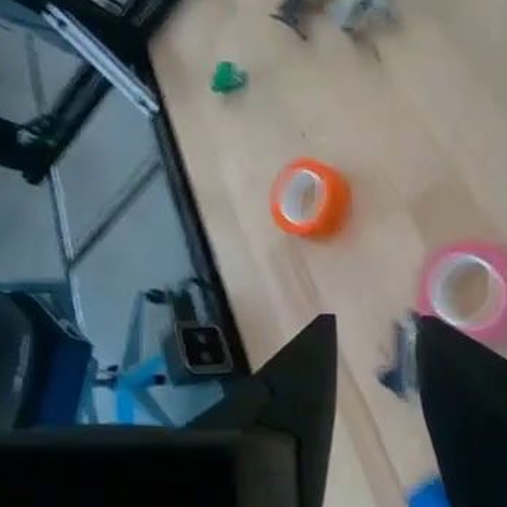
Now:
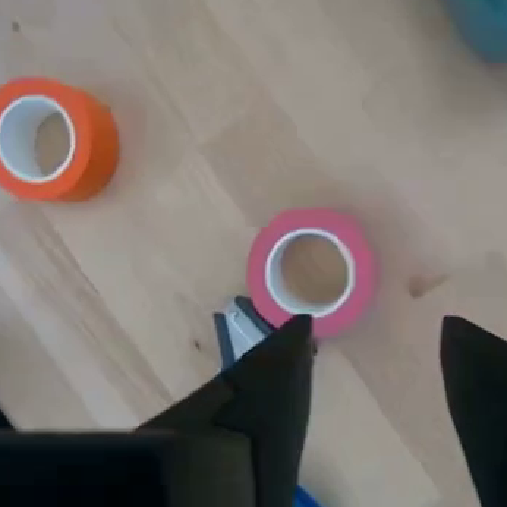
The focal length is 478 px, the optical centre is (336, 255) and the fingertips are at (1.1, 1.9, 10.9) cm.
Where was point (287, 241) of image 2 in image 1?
[453, 267]
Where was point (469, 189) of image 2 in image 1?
out of view
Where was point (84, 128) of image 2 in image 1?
[328, 189]
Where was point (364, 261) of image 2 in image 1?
out of view
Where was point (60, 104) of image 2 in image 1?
[318, 176]
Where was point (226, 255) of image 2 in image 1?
[410, 280]
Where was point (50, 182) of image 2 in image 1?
[306, 224]
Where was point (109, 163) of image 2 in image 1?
[341, 213]
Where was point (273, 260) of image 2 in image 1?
[440, 281]
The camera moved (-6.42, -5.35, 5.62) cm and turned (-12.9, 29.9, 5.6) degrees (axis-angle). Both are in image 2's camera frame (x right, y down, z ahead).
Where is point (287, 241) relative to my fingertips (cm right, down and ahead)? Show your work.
Match in image 1: (453, 267)
Lens distortion: small
Without the rotation = (453, 267) rotated by (12.9, -29.9, -5.6) degrees = (192, 156)
Shift in x = 192 − 287 = -95 px
Pixels from centre = 192 − 336 = -144 px
Depth = (focal length × move right − pixels from centre × move ahead) ÷ shift = (478 × (-6.42) − (-144) × 5.62) ÷ (-95) = (-3068.76 − (-809.28)) ÷ (-95) = -2259.48 ÷ (-95) = 23.8 cm
Right of the camera = (x − centre x) × depth ÷ focal length = (287 − 336) × 23.8 ÷ 478 = -2.4 cm
Down from the camera = (y − centre y) × depth ÷ focal length = (241 − 255) × 23.8 ÷ 478 = -0.7 cm
From the fingertips = (right, down, depth) − fingertips = (-2.4, -0.7, 23.8) − (1.1, 1.9, 10.9) = (-3.5, -2.6, 12.9) cm
Is that point where the fingertips would close? no
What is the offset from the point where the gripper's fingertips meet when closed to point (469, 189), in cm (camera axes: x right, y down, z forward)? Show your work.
Match in image 1: out of view, so can't triangulate
Estimated depth ≈ 23.9 cm
Right of the camera = (x − centre x) × depth ÷ focal length = (469 − 336) × 23.9 ÷ 478 = 6.6 cm
Down from the camera = (y − centre y) × depth ÷ focal length = (189 − 255) × 23.9 ÷ 478 = -3.3 cm
From the fingertips = (right, down, depth) − fingertips = (6.6, -3.3, 23.9) − (1.1, 1.9, 10.9) = (5.5, -5.2, 13.0) cm
Is that point where the fingertips would close? no
